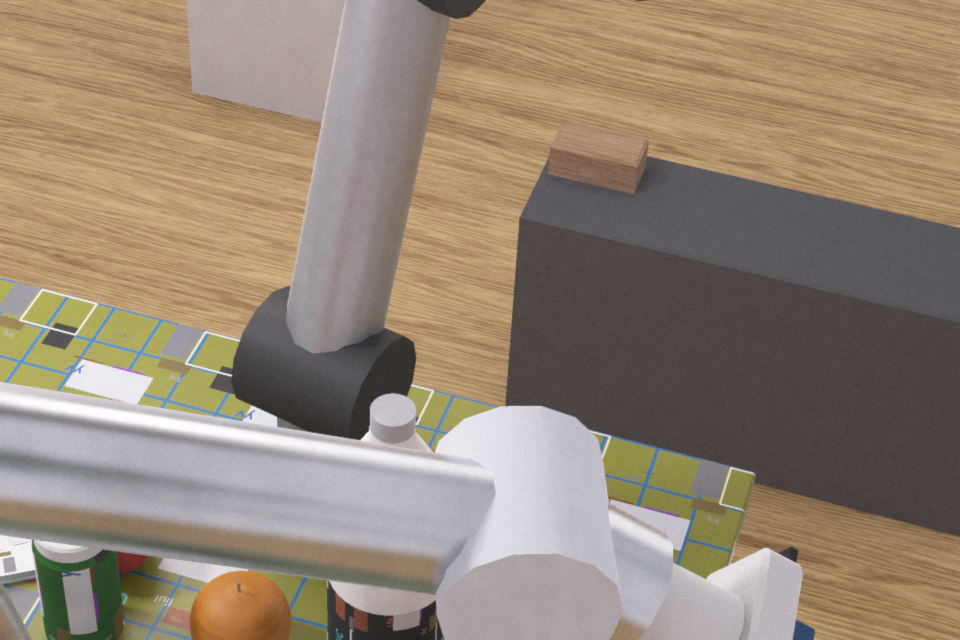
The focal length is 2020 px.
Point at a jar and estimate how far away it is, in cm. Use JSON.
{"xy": [78, 591], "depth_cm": 148.2}
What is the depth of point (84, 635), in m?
1.517
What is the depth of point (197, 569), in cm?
160.8
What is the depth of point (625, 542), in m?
1.029
